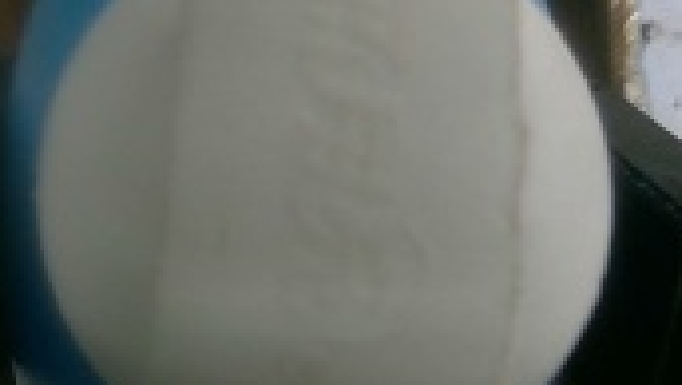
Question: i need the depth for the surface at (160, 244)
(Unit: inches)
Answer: approx. 2.5in

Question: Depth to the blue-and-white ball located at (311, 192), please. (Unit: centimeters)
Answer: approx. 6.4cm

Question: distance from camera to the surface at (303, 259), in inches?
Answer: approx. 2.5in

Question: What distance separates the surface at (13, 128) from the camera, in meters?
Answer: approx. 0.081m

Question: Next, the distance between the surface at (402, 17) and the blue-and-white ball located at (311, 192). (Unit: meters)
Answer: approx. 0.015m

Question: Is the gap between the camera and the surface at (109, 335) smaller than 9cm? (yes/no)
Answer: yes

